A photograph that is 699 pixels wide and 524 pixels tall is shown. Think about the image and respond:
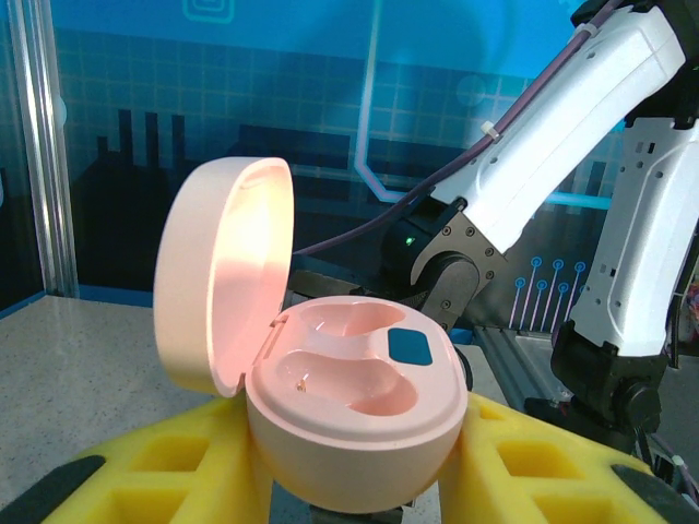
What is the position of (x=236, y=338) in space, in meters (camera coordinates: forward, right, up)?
(0.091, -0.024, -0.017)

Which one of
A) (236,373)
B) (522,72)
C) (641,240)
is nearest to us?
(236,373)

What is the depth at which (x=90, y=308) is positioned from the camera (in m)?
0.659

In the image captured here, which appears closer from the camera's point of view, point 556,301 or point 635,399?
point 635,399

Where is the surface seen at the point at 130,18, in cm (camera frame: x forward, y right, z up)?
(62.2, -32.4, 36.0)

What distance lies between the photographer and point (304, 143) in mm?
666

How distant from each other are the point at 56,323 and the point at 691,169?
29.78 inches

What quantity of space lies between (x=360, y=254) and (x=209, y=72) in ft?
1.208

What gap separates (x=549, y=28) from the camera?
60.3cm

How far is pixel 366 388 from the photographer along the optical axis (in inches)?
3.09

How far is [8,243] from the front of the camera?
0.645m

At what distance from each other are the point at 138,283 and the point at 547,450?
797 mm

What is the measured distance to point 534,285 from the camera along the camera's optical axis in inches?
28.05

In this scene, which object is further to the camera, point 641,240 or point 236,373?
point 641,240

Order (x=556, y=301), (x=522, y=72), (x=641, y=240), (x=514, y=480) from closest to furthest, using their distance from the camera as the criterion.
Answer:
(x=514, y=480) < (x=641, y=240) < (x=522, y=72) < (x=556, y=301)

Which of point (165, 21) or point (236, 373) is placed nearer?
point (236, 373)

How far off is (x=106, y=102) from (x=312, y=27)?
343mm

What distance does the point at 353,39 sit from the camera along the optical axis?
0.618 meters

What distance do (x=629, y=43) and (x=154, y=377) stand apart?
1.819 feet

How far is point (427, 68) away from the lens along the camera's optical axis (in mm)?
625

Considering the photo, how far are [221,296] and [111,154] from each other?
0.720m

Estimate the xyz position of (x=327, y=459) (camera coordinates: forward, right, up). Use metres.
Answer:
(0.067, -0.004, -0.031)

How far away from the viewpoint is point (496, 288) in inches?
28.26
